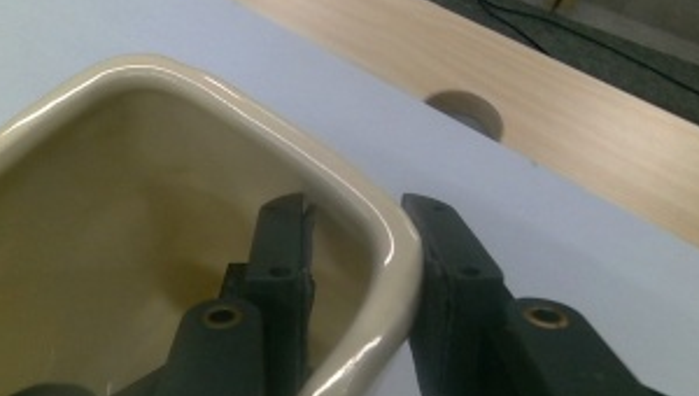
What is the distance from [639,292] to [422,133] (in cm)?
12.2

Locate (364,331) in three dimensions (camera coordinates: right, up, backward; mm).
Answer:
(2, -21, -80)

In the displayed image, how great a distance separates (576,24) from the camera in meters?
1.39

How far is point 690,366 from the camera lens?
217 millimetres

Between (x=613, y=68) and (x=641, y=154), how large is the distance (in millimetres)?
1165

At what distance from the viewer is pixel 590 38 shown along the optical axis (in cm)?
136.8

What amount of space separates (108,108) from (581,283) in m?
0.20

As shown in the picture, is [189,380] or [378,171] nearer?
[189,380]

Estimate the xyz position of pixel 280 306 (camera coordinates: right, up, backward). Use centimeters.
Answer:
(-1.0, -1.6, -7.5)

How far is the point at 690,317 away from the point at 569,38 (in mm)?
1295

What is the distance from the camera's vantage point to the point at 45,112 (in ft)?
0.37

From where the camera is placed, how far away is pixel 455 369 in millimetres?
78

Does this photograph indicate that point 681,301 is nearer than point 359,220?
No

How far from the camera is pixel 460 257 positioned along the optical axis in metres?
0.08

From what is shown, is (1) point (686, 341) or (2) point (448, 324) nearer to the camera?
(2) point (448, 324)

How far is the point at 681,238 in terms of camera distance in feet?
0.90

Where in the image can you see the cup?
[47,229]

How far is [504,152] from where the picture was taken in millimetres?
268
